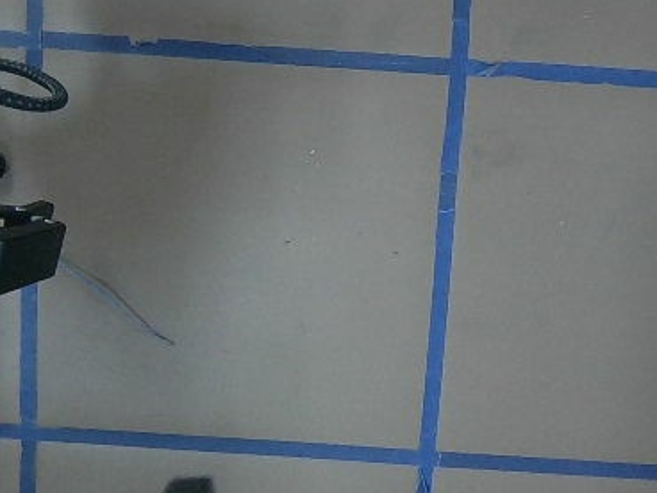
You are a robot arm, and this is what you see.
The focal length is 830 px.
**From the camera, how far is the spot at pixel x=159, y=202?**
Around 50.1 cm.

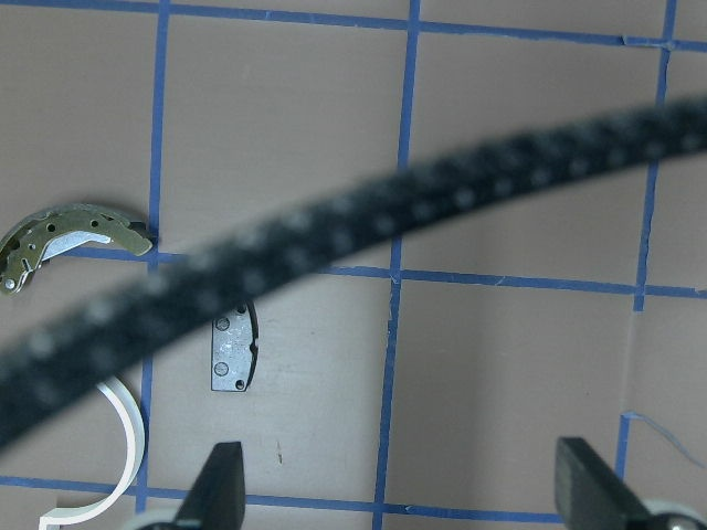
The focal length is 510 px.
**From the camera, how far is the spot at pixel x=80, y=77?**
Around 49.2 cm.

